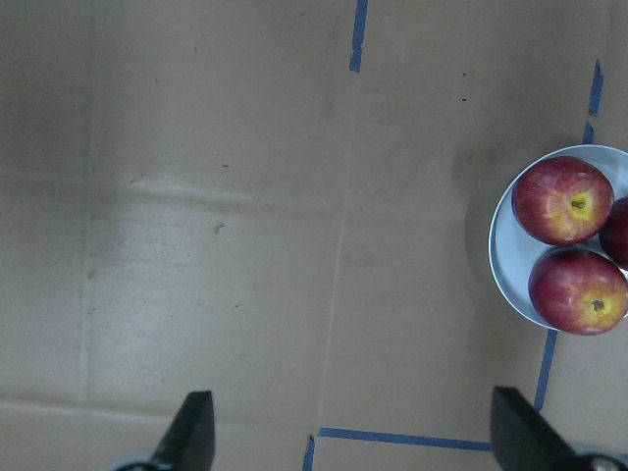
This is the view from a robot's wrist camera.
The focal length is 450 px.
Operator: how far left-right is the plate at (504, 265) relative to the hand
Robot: From here, 17.8 cm right.
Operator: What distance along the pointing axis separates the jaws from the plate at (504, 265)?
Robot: I'd say 30.0 cm.
